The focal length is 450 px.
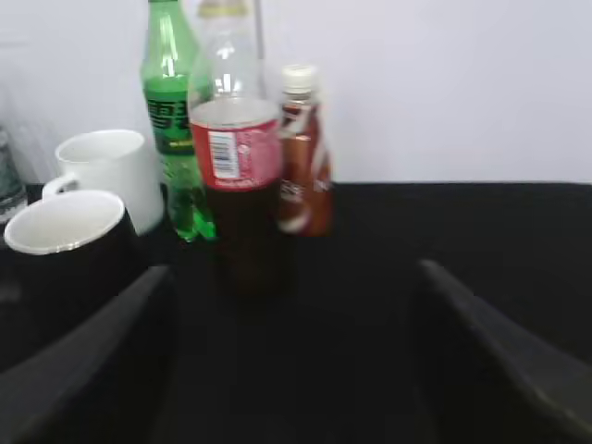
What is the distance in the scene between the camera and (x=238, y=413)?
350 millimetres

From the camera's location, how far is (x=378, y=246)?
52.6 centimetres

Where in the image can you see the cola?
(238, 185)

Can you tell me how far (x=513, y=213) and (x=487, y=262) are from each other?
0.380 ft

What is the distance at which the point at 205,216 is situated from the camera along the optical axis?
1.746 feet

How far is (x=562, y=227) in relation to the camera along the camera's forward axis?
532mm

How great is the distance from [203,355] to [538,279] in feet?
1.09

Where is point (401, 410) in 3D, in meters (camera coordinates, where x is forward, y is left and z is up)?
(0.339, -0.077, -0.152)

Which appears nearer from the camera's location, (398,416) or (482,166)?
(398,416)

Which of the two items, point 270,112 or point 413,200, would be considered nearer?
point 270,112

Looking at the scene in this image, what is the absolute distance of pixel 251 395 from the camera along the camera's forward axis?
0.36m

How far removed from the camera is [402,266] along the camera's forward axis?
0.49 meters

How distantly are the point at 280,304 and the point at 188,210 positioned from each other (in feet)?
0.54

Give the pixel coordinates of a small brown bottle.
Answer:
[305,153]

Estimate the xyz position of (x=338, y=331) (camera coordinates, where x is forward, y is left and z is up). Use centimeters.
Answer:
(41.5, -3.7, -11.5)

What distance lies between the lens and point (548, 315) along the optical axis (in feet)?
1.35

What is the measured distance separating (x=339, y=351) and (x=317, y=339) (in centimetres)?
2.5

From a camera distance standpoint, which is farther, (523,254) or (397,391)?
(523,254)

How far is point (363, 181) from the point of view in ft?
2.20
